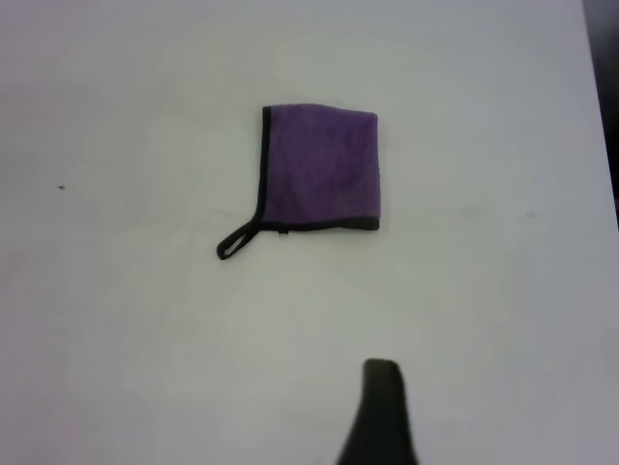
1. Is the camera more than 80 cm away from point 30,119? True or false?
false
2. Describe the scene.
A folded purple cloth with black edging and a black hanging loop lies on a pale, lightly marked surface. A blurry dark shape, probably part of the gripper, pokes in from the bottom edge.
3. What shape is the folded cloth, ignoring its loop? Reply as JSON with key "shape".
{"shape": "square"}
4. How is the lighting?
Dim and fairly even
